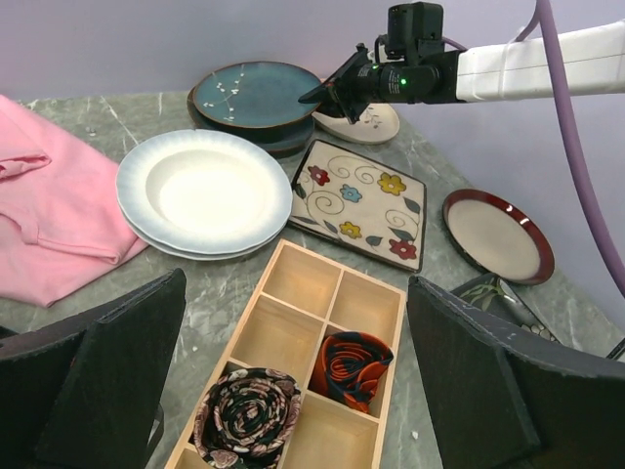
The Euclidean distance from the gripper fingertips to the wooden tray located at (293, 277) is 323mm.
